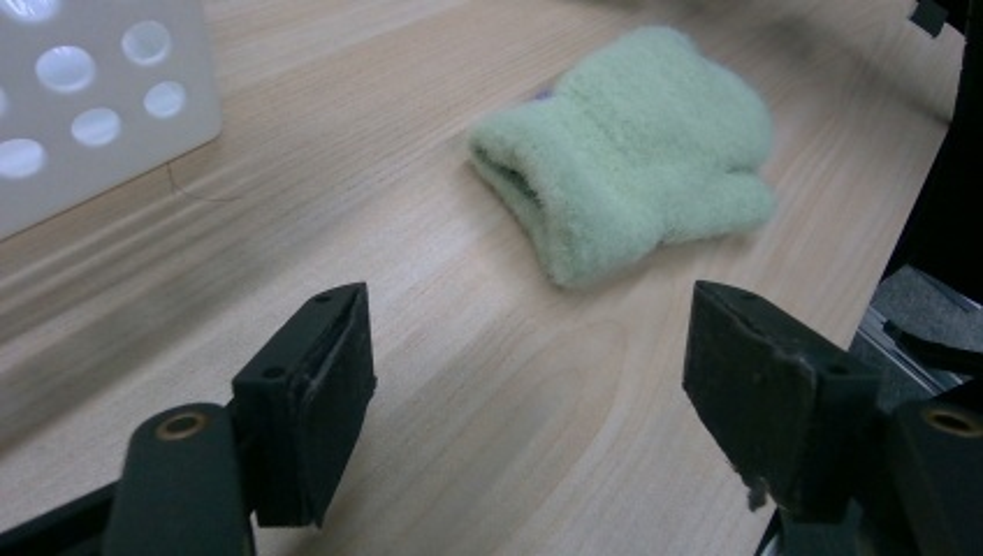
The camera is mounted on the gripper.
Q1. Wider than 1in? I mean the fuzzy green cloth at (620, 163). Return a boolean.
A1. true

